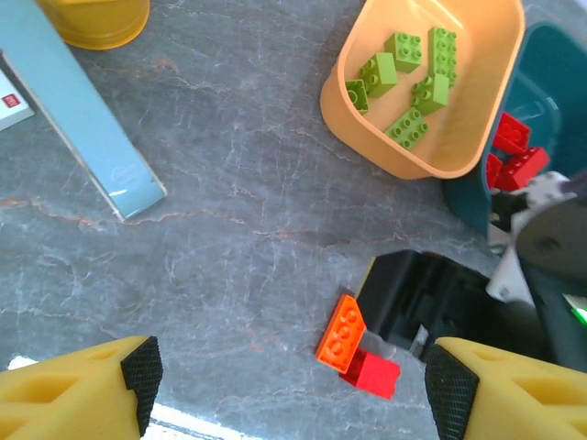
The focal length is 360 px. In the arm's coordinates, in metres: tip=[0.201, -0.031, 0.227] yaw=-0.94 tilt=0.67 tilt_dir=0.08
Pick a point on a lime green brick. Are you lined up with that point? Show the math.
Lime green brick: pixel (402, 45)
Going straight down, the gripper lands at: (195, 289)
Error right in the image ≈ 0.203 m
Error up in the image ≈ 0.244 m
Image right, in the arm's axes = (cos(yaw), sin(yaw)) = (cos(-0.94), sin(-0.94)) = (0.590, -0.808)
Image up, in the arm's axes = (-sin(yaw), cos(yaw)) = (0.808, 0.590)
Move = error right × image right + error up × image up = 0.203 × (0.590, -0.808) + 0.244 × (0.808, 0.590) = (0.317, -0.020) m
Target = tip + move = (0.201, -0.031) + (0.317, -0.020) = (0.518, -0.051) m
Distance to move = √(0.317² + (-0.020)²) = 0.318 m
Lined up (within 0.02 m)? 0.318 ≥ 0.02, so no
